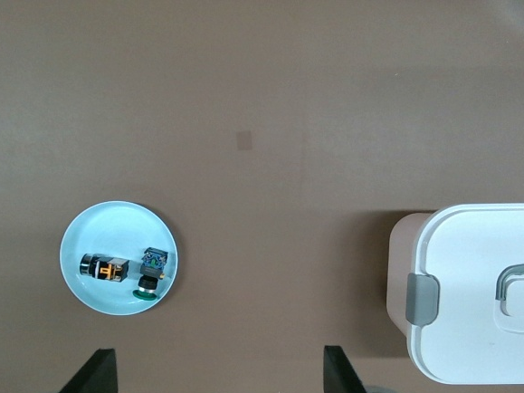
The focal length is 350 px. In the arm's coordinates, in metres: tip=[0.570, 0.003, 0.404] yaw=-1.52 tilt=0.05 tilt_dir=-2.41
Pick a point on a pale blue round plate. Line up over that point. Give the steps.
Pale blue round plate: pixel (116, 228)
Spot straight below the gripper: (231, 228)
Error right in the image ~ -0.185 m
Error up in the image ~ 0.004 m
Image right, in the arm's axes = (cos(yaw), sin(yaw)) = (cos(-1.52), sin(-1.52)) = (0.051, -0.999)
Image up, in the arm's axes = (-sin(yaw), cos(yaw)) = (0.999, 0.051)
Move = error right * image right + error up * image up = -0.185 * (0.051, -0.999) + 0.004 * (0.999, 0.051) = (-0.005, 0.185) m
New position = tip + move = (0.570, 0.003) + (-0.005, 0.185) = (0.565, 0.188) m
Distance to move = sqrt((-0.005)**2 + 0.185**2) = 0.185 m
Lined up before moving (within 0.02 m)? 0.185 >= 0.02, so no
